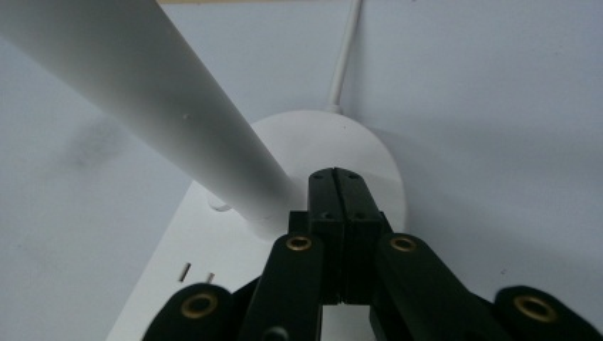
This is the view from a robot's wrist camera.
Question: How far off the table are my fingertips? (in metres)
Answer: roughly 0.037 metres

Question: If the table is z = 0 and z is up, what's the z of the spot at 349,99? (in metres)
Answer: roughly 0.000 metres

